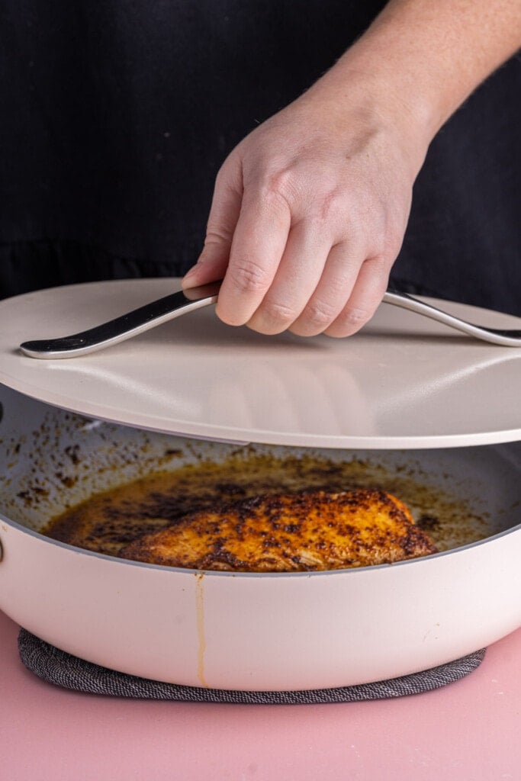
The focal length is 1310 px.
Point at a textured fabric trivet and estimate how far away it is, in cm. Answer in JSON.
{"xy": [146, 688], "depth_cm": 59.2}
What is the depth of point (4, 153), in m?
0.879
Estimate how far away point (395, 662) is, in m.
0.583
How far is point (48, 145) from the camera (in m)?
0.884
